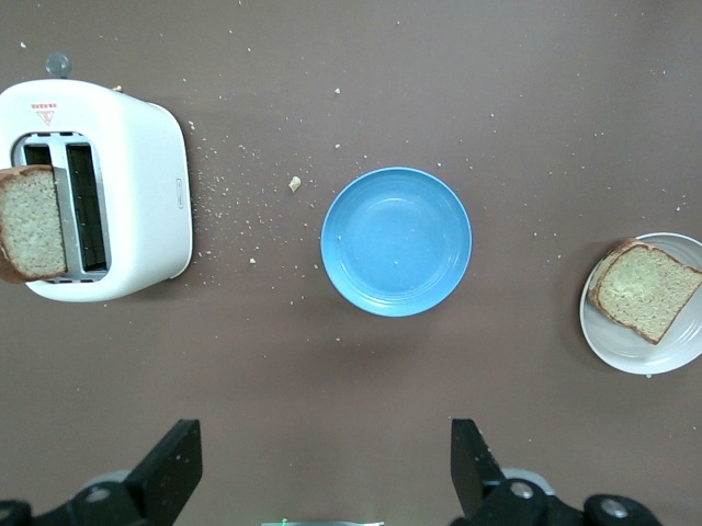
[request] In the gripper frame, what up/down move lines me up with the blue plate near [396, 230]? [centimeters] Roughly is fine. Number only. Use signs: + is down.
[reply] -8
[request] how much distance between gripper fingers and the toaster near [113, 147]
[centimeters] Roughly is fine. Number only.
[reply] 38
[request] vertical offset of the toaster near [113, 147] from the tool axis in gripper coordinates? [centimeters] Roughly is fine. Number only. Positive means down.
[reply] -16
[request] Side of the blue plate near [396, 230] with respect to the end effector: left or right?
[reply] right
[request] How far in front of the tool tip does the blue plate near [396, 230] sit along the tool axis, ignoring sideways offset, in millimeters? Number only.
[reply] 418
